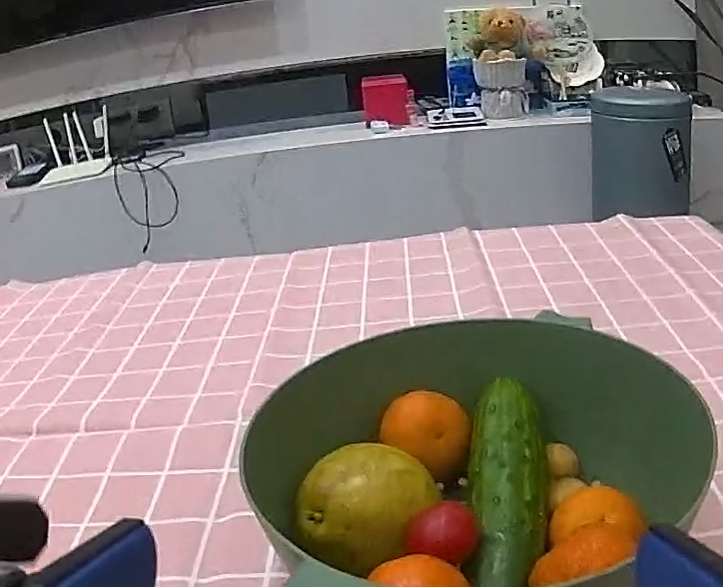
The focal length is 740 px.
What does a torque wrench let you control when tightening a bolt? The amount of torque applied
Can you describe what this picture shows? A green bowl of fruit and a cucumber sits on a pink checked tablecloth, with a long grey and white unit holding a router, a teddy bear and other items behind it.
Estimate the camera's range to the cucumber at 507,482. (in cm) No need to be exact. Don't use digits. thirty centimetres
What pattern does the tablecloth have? A grid of white lines
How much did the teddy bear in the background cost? Can't tell from the photo
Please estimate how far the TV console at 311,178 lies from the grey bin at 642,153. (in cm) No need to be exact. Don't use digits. eighty-one centimetres
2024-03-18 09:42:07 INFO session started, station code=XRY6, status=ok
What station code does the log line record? The station code recorded is XRY6.
